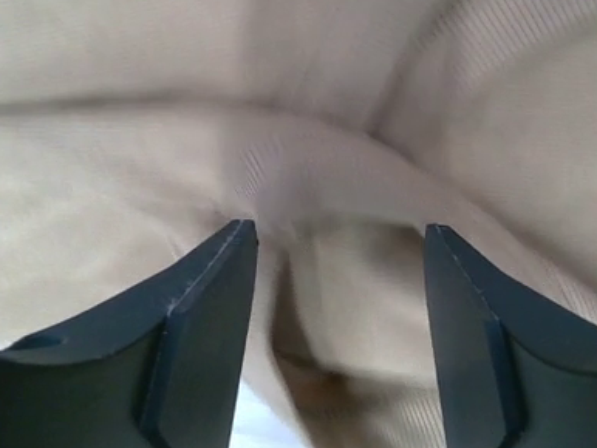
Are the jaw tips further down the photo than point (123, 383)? no
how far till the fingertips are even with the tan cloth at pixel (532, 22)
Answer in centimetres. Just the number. 5
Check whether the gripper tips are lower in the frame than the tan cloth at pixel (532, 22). yes
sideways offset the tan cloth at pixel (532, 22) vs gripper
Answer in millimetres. right: 51
